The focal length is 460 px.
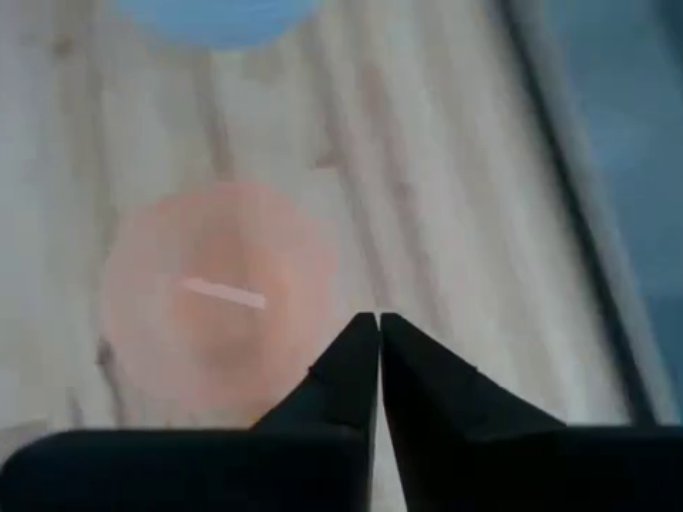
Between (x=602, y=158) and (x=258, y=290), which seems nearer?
(x=258, y=290)

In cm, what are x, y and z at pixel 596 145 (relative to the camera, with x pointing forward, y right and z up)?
(136.0, 75.2, 32.5)

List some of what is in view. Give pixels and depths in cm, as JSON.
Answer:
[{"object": "large bowl", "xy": [218, 297], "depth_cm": 41.2}]

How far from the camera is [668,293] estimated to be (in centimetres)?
130.2

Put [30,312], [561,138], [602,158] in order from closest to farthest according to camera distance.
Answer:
[30,312], [561,138], [602,158]

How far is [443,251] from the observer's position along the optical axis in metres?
0.437

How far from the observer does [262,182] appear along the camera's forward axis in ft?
1.423

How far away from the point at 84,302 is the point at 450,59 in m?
0.421

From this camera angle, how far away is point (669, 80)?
142.0 centimetres

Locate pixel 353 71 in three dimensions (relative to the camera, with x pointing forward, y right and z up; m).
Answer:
(0.462, 0.012, 0.184)

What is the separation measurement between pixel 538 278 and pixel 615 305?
0.242ft

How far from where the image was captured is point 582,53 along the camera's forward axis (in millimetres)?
1409

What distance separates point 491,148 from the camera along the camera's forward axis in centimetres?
45.9

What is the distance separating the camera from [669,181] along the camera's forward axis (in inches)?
53.59

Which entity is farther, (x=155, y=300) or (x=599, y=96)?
(x=599, y=96)

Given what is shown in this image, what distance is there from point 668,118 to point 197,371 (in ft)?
5.192

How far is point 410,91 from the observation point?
1.519ft

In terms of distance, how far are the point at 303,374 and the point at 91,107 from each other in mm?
319
